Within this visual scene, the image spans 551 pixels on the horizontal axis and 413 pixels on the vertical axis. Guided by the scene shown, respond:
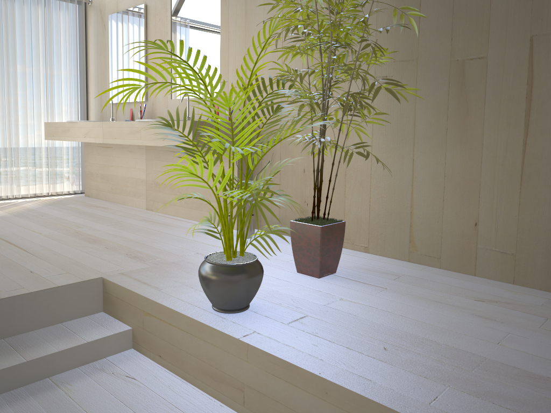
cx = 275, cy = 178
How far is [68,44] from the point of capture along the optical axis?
4921 mm

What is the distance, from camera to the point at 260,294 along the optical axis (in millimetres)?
2077

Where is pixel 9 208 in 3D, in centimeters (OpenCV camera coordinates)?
(-234, 27, 419)

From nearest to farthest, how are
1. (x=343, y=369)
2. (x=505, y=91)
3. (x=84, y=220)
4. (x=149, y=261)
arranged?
(x=343, y=369) < (x=505, y=91) < (x=149, y=261) < (x=84, y=220)

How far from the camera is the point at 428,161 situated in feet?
8.37

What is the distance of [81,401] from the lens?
1.70 metres

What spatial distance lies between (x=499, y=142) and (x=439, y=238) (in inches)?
22.9

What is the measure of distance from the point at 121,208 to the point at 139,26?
66.3 inches

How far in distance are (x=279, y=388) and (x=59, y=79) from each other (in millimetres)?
4357

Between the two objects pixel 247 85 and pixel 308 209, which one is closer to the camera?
pixel 247 85

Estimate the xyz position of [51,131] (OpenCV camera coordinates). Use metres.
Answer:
(-2.17, -0.45, 4.61)

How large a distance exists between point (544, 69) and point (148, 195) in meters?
3.19

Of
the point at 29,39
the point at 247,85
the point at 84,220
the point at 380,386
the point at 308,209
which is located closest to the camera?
the point at 380,386

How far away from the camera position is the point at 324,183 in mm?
3039

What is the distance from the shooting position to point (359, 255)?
278cm

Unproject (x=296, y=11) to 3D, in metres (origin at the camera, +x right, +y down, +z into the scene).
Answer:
(0.10, -0.80, 2.28)

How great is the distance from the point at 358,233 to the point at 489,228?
772 millimetres

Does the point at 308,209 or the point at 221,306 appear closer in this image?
the point at 221,306

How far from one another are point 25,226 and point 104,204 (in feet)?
3.60

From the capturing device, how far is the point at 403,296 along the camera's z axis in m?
2.08

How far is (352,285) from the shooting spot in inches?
87.7

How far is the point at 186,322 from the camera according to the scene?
1826mm

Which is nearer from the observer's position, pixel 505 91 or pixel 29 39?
pixel 505 91
